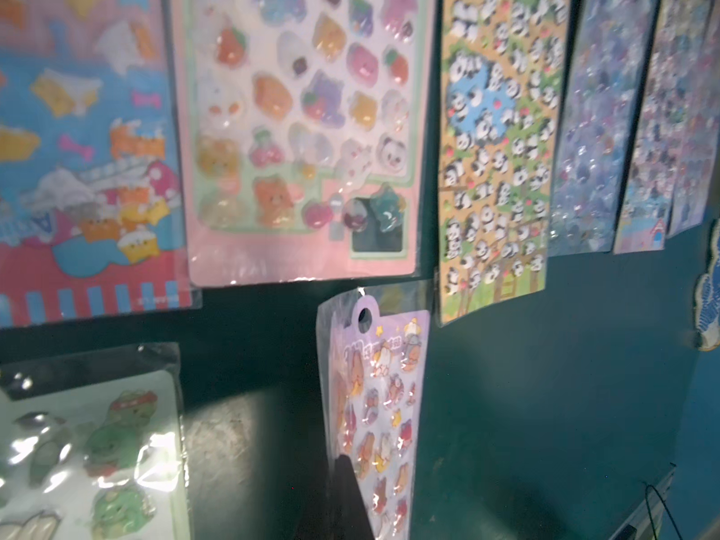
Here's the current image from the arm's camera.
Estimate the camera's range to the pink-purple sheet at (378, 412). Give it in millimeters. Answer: About 142 millimetres
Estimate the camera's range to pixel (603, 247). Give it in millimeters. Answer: About 253 millimetres
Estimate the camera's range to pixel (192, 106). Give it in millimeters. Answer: About 84 millimetres
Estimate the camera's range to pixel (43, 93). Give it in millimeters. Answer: About 66 millimetres
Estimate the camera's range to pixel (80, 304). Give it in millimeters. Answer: About 74 millimetres
